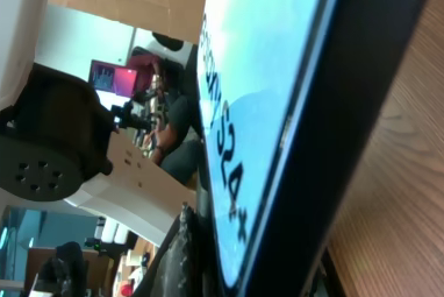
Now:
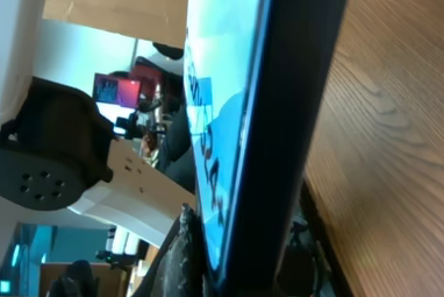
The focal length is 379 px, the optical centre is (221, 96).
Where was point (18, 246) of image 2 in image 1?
[5, 229]
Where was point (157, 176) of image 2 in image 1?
[156, 170]
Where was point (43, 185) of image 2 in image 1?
[40, 176]
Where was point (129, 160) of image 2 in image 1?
[129, 153]
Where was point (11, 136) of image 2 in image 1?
[8, 123]
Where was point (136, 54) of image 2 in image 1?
[134, 43]
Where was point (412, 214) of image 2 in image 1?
[413, 223]
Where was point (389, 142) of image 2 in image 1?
[393, 148]
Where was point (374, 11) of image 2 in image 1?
hidden
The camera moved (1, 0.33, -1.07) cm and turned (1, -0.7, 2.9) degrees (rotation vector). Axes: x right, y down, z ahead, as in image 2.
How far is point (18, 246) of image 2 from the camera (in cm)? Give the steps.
In image 1: (5, 229)
Lens distortion: small
Corrected for the turn = (5, 229) rotated by (-1, 0.7, -2.9) degrees = (17, 246)
Disparity in x = 17 - 18 = -1 px, too small to triangulate
Estimated depth ≈ 413.8 cm
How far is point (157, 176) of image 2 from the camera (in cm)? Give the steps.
In image 1: (156, 170)
Lens distortion: small
Corrected for the turn = (156, 170) rotated by (-1, 0.7, -2.9) degrees = (165, 180)
Disparity in x = 165 - 157 = 8 px, too small to triangulate
Estimated depth ≈ 37.3 cm
